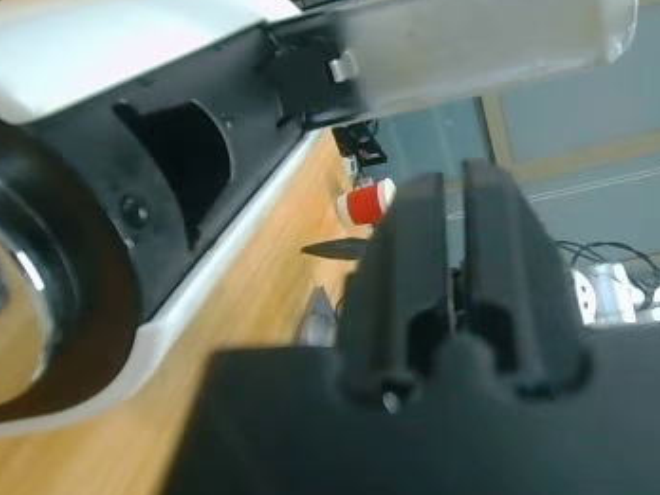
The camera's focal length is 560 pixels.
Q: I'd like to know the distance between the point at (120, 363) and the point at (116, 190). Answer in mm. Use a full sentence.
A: The Euclidean distance from the point at (120, 363) to the point at (116, 190) measures 40 mm.
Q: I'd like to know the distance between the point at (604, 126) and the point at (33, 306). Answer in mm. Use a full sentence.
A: The Euclidean distance from the point at (604, 126) to the point at (33, 306) measures 2722 mm.
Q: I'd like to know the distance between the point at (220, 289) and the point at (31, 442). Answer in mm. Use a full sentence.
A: The Euclidean distance from the point at (220, 289) to the point at (31, 442) measures 237 mm.
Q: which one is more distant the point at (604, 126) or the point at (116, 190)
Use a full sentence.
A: Of the point at (604, 126) and the point at (116, 190), the one sitting further away is the point at (604, 126).
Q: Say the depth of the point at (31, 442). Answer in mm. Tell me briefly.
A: The camera depth at the point at (31, 442) is 359 mm.
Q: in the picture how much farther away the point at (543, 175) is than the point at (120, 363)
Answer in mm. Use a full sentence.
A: Subtracting the depth of the point at (120, 363) from that of the point at (543, 175) gives 2480 mm.
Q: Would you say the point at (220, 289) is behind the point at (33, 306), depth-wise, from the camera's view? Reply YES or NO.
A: YES.
